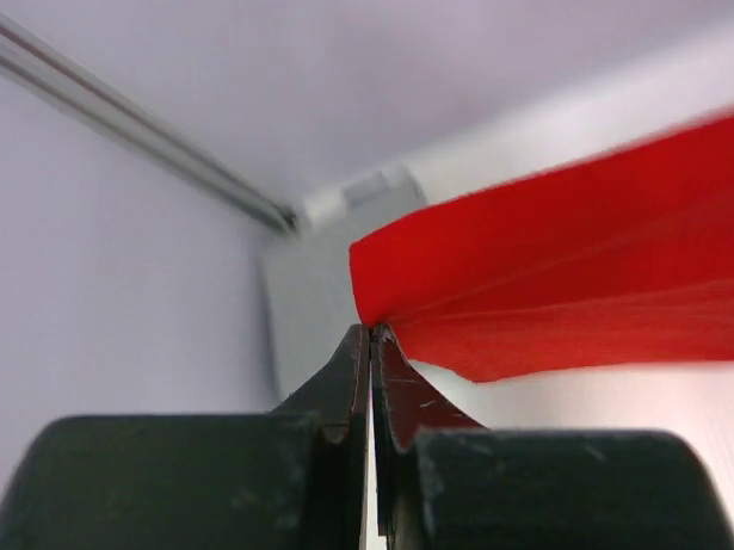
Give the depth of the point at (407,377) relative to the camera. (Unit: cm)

9.8 centimeters

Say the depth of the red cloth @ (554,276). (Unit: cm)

15.2 centimeters

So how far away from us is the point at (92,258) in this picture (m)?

0.389 meters

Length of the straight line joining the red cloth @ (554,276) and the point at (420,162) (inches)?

18.6 inches

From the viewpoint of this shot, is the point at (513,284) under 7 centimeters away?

no

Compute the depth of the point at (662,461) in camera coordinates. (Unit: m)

0.032 meters

